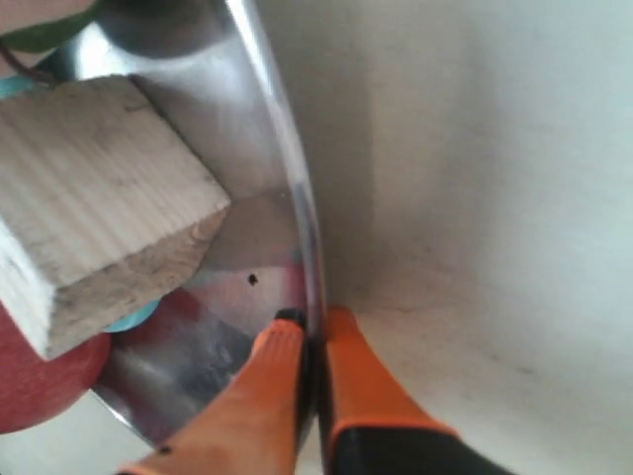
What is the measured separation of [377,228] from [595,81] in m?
0.061

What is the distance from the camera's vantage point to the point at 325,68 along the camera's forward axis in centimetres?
13.2

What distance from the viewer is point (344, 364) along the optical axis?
0.089 metres

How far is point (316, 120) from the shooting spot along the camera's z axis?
0.138 meters

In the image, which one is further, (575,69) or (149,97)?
(149,97)

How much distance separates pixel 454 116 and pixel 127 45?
8.6cm

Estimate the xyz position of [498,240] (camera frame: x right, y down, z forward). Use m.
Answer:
(0.043, 0.005, 0.114)

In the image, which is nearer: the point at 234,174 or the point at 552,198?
the point at 552,198

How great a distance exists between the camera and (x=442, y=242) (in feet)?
0.403

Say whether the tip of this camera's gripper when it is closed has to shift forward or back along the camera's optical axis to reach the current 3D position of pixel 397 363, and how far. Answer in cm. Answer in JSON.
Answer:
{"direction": "forward", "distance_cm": 2.2}

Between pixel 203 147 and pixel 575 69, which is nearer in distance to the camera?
pixel 575 69

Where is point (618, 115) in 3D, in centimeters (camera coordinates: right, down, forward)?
(5.7, -1.9, 9.3)

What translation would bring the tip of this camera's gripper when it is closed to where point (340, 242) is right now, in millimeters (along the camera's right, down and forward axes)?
(8, -24, 23)

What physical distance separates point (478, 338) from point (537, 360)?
14 mm

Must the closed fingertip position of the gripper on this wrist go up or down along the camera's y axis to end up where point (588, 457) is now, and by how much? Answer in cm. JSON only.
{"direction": "down", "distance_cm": 2.3}

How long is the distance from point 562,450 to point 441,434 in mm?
68

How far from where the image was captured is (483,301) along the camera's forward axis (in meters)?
0.120

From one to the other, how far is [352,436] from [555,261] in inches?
2.55

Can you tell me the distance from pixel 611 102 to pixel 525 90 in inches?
0.63

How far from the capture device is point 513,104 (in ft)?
0.342

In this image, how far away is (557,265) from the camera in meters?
0.107

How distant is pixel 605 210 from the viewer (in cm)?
9.8

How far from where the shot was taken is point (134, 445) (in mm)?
268

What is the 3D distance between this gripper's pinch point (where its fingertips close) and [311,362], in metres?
0.012

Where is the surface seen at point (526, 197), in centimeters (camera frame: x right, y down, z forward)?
(4.6, -0.4, 10.7)
